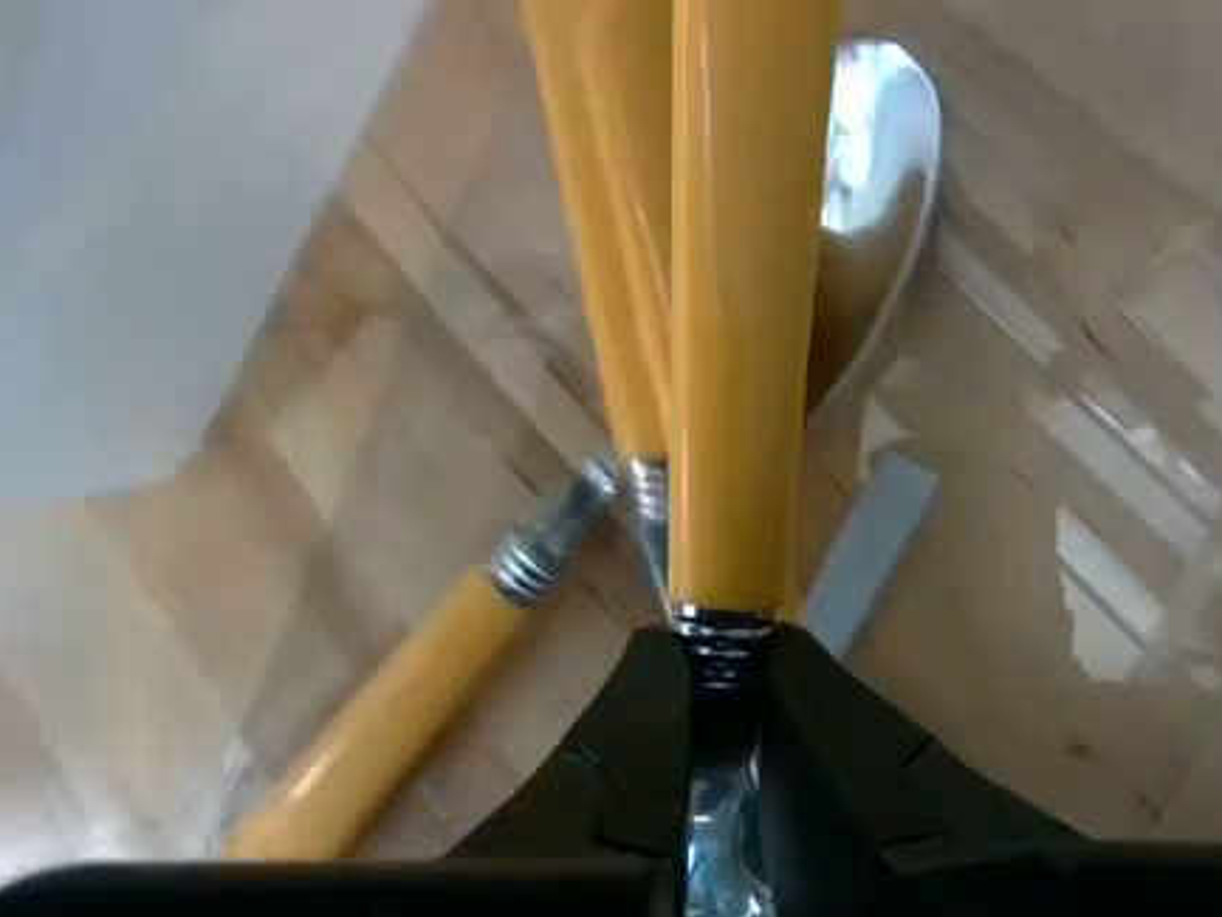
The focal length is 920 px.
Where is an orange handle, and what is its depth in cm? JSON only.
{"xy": [334, 788], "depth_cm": 16.4}
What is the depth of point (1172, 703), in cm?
13.1
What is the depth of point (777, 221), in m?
0.094
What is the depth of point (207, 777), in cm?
18.7
